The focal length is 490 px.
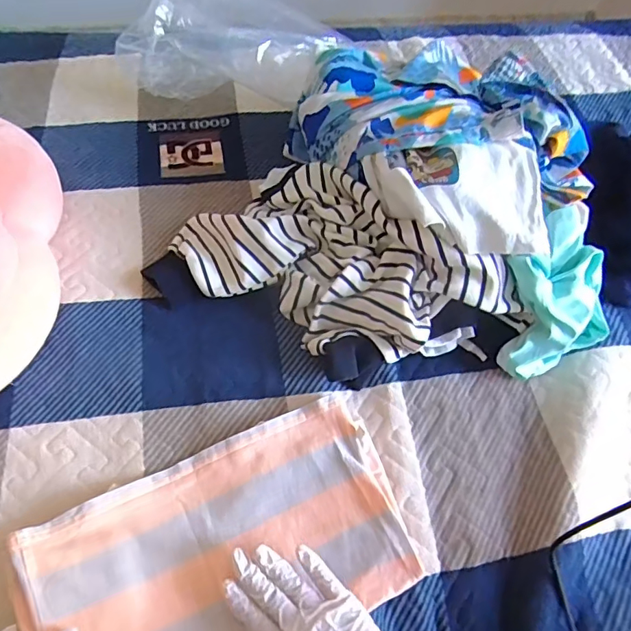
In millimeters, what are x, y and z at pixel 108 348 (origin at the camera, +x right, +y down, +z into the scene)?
(-237, 38, 558)

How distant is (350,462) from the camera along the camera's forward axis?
0.494 m

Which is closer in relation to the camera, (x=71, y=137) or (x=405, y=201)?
(x=405, y=201)

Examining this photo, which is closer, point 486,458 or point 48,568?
point 48,568

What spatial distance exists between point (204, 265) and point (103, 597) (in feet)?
1.156

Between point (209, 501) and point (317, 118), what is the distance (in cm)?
45.9

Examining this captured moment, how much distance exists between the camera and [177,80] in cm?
74.4

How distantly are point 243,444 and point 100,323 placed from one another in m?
0.228

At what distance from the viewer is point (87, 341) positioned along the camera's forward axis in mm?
559

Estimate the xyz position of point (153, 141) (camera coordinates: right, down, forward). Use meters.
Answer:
(-0.242, -0.260, 0.731)

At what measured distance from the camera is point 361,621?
0.398m

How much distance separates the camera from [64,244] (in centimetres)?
62.5

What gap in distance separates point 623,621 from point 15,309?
666mm

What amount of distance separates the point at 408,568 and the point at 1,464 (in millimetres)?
409

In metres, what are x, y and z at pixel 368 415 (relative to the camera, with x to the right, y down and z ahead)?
(0.059, 0.111, 0.542)

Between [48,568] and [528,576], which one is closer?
[48,568]

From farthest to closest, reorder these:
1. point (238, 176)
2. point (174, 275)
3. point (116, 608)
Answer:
point (238, 176) → point (174, 275) → point (116, 608)

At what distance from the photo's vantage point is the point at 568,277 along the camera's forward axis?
1.717ft

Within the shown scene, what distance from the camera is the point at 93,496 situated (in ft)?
1.564

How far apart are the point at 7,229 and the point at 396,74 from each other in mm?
499

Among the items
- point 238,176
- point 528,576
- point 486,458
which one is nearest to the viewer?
point 528,576

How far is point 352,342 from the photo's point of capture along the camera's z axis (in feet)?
1.781

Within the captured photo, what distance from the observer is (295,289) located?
56.5cm
